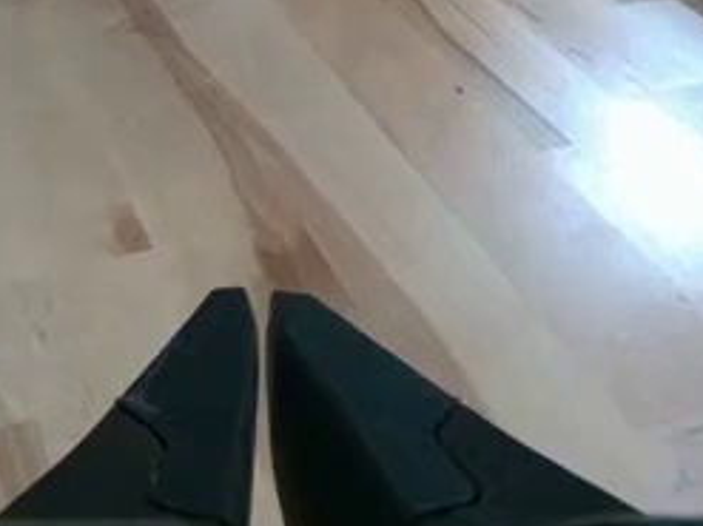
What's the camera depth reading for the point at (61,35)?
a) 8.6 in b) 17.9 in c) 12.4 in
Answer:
c
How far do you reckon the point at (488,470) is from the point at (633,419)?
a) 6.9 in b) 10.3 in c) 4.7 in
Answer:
a
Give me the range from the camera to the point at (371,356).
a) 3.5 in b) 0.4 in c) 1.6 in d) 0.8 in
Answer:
a
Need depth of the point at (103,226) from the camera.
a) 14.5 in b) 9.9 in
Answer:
b
